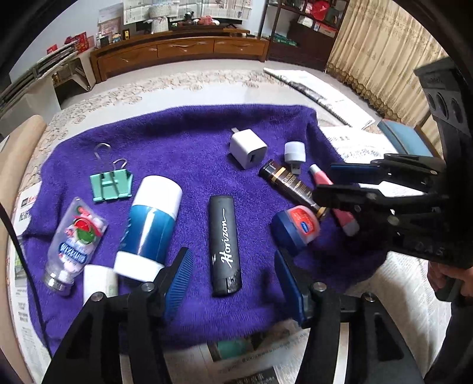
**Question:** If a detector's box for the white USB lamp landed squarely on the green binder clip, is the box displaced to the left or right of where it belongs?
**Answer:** left

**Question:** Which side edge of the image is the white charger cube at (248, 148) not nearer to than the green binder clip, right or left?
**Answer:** left

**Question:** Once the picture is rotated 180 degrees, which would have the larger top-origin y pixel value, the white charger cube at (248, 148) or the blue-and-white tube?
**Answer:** the white charger cube

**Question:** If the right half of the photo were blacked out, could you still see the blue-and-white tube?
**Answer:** yes

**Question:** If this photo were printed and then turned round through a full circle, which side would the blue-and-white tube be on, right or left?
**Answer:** left

